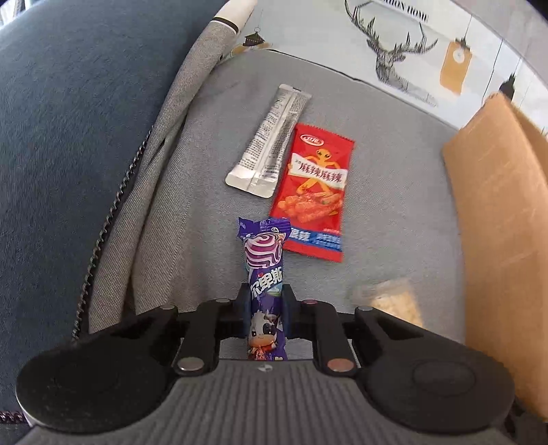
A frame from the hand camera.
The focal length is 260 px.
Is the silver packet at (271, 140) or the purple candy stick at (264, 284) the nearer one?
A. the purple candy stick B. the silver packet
A.
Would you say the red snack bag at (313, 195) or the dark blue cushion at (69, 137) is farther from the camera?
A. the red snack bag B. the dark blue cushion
A.
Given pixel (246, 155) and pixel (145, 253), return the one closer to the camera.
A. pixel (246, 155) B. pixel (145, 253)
B.
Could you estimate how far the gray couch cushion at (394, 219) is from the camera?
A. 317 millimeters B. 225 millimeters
B.
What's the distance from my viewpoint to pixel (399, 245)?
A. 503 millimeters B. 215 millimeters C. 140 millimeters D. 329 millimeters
B.
